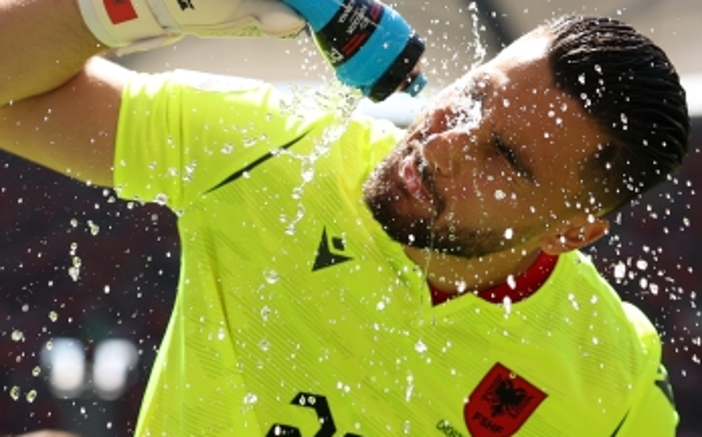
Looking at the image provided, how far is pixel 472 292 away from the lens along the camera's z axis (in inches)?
97.6

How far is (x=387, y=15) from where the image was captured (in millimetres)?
2164

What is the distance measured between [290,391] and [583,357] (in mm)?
546

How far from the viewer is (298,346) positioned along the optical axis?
2.44 m

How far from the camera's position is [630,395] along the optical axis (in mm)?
2515

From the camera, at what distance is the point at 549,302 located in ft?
8.27

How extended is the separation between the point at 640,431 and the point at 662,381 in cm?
13

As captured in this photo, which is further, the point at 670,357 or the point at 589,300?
the point at 670,357

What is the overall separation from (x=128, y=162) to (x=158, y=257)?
14.9m

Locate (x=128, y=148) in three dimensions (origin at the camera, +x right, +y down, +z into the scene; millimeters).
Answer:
(-403, -126, 2462)

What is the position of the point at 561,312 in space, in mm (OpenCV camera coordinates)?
(392, 175, 2535)

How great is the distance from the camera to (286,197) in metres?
2.48

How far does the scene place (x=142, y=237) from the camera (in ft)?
53.8

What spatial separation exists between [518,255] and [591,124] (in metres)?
0.28

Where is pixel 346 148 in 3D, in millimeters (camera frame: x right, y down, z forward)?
(-7, -129, 2517)

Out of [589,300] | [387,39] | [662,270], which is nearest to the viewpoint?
[387,39]

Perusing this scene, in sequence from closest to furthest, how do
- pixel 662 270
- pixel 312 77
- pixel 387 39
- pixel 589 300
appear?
pixel 387 39
pixel 589 300
pixel 312 77
pixel 662 270

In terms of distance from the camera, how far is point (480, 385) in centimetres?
247

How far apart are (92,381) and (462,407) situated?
1251 cm

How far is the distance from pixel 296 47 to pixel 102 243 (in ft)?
15.4

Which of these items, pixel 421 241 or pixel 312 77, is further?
pixel 312 77

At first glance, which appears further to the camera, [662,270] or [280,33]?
[662,270]

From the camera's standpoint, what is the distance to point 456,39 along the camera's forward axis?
42.7 feet
